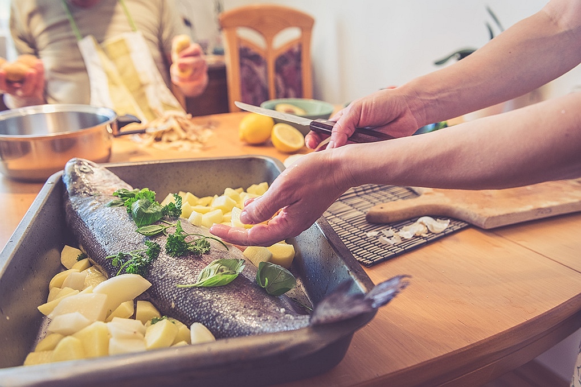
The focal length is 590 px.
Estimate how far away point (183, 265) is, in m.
0.64
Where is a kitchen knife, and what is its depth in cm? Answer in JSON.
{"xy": [315, 124], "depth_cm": 76.1}
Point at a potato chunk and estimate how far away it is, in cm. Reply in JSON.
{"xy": [122, 289], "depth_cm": 61.7}
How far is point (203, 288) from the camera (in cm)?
60.8
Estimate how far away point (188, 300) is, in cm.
60.5
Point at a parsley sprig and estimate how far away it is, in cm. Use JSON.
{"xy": [145, 205], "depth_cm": 71.7}
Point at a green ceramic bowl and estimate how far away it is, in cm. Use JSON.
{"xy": [303, 106], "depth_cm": 131.2}
